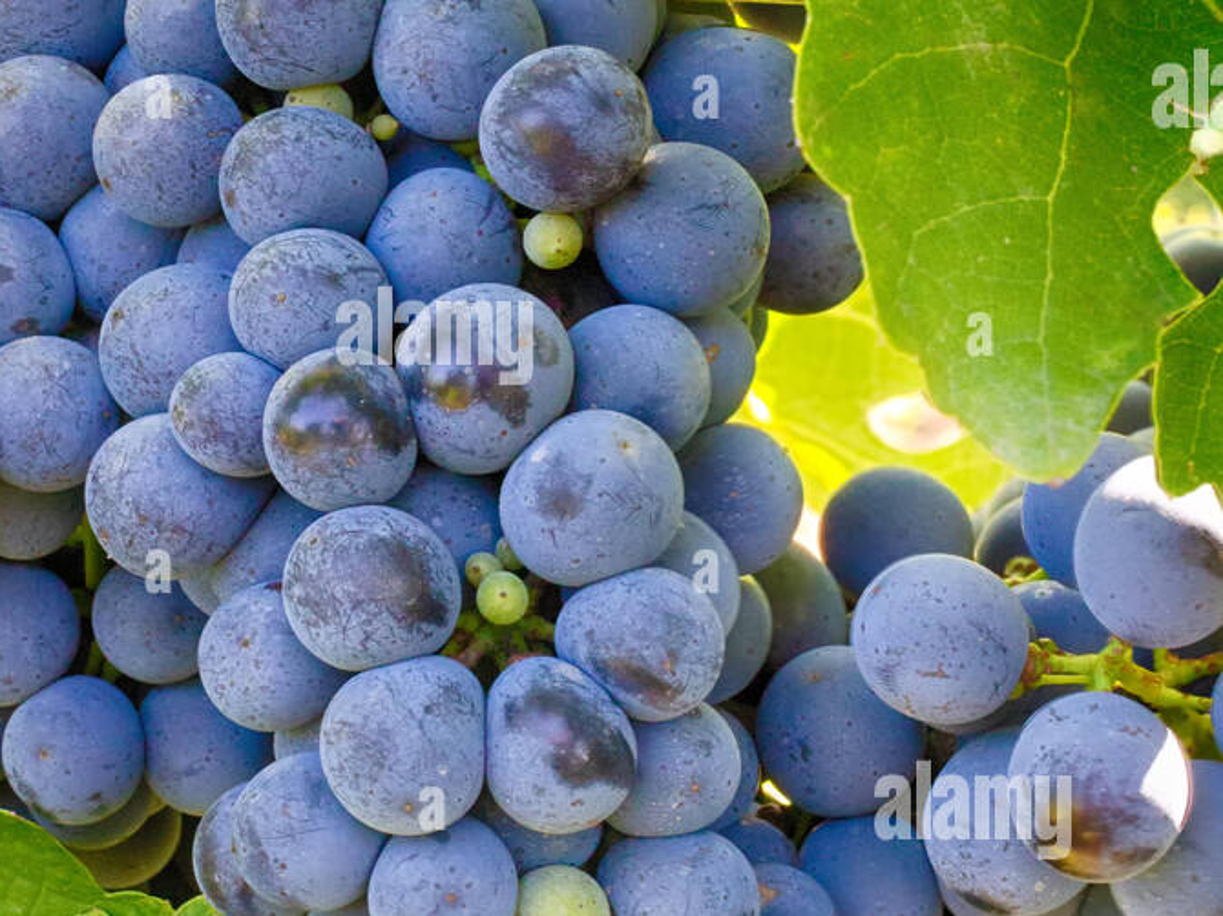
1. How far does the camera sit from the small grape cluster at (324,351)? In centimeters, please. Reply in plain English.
The small grape cluster at (324,351) lies at roughly 24.4 cm from the camera.
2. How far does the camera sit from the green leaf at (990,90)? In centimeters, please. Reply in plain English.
The green leaf at (990,90) lies at roughly 23.0 cm from the camera.
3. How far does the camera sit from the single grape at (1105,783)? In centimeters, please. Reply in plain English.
The single grape at (1105,783) lies at roughly 23.6 cm from the camera.
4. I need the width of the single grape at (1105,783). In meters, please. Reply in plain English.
The single grape at (1105,783) measures 0.014 m across.
